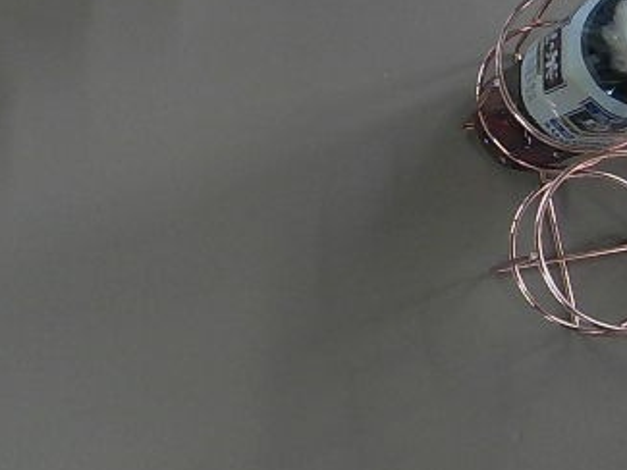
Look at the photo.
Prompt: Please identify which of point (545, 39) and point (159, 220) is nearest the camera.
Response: point (545, 39)

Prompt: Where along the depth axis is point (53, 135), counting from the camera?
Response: 53.8 centimetres

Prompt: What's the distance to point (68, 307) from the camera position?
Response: 52.8 centimetres

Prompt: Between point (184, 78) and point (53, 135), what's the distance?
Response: 8.6 centimetres

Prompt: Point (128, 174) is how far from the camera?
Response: 53.6 centimetres

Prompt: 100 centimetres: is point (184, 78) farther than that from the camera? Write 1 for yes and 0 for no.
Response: 0

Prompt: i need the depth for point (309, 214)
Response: 53.4 centimetres

